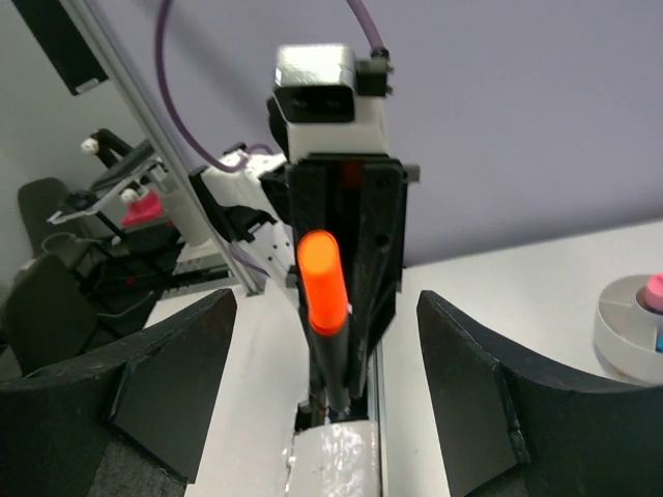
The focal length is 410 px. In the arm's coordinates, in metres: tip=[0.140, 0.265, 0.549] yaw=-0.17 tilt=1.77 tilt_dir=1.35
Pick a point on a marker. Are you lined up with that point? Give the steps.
Marker: pixel (320, 280)
Spot straight below the gripper: below the picture
Error right in the picture ≈ -0.001 m
Error up in the picture ≈ 0.008 m
Picture right, in the arm's axes = (cos(yaw), sin(yaw)) = (cos(-0.17), sin(-0.17)) = (0.986, -0.169)
Picture up, in the arm's axes = (-sin(yaw), cos(yaw)) = (0.169, 0.986)
Move = error right × picture right + error up × picture up = -0.001 × (0.986, -0.169) + 0.008 × (0.169, 0.986) = (0.000, 0.008) m
Target = tip + move = (0.140, 0.265) + (0.000, 0.008) = (0.140, 0.273) m
Distance to move = √(0.000² + 0.008²) = 0.008 m
Lined up (within 0.02 m)? 0.008 < 0.02, so yes
